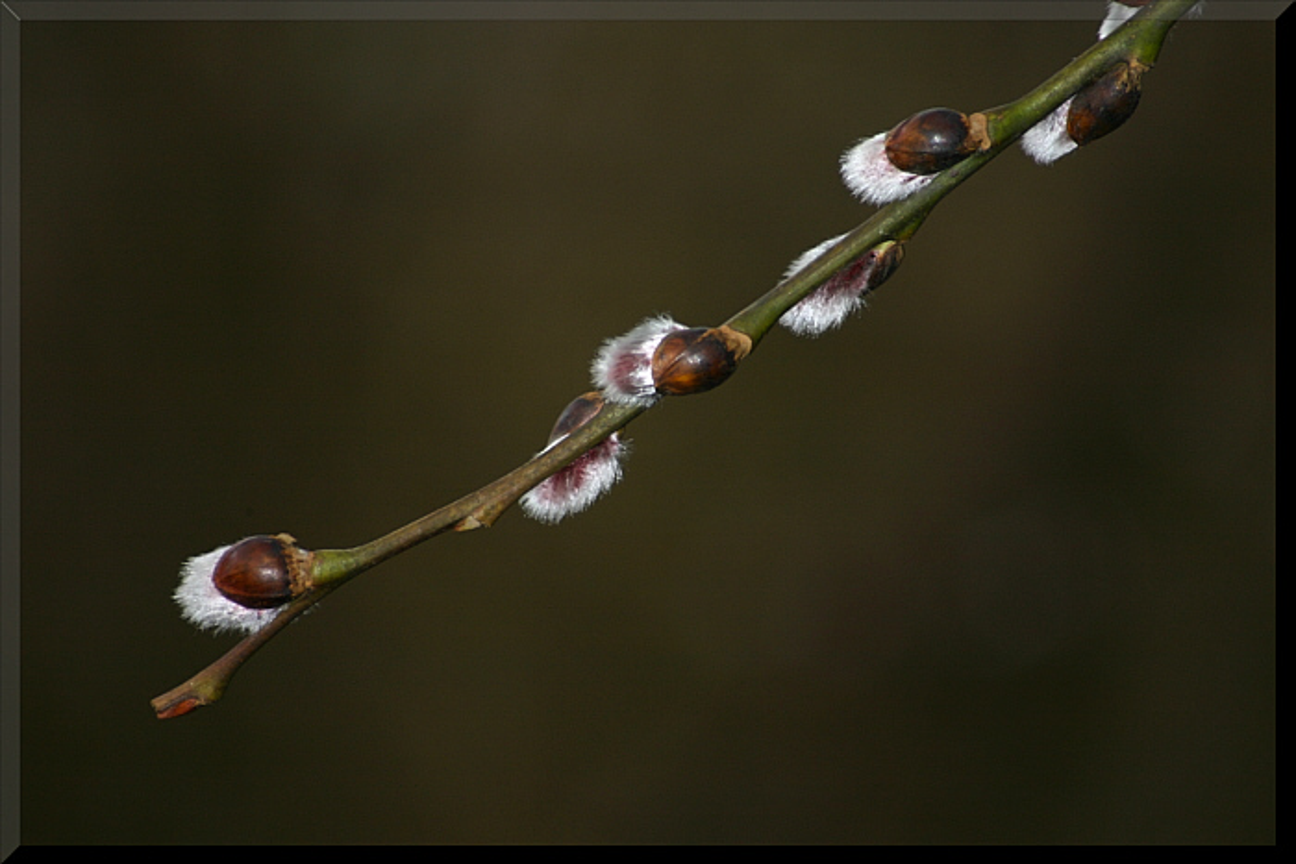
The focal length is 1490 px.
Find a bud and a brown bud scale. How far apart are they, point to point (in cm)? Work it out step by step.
Bud: pixel (243, 583), depth ≈ 11.2 cm
Brown bud scale: pixel (697, 359), depth ≈ 11.3 cm
Gap in the image plane ≈ 3.8 cm
Depth gap = 11.3 - 11.2 = 0.1 cm
Straight-line distance = sqrt(gap in the image plane^2 + depth gap^2) = sqrt(3.8^2 + 0.1^2) = 3.8 cm
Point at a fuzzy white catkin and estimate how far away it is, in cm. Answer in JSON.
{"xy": [215, 602], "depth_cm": 11.6}
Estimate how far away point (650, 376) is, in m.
0.116
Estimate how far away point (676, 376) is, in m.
0.113
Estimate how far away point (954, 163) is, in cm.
11.5
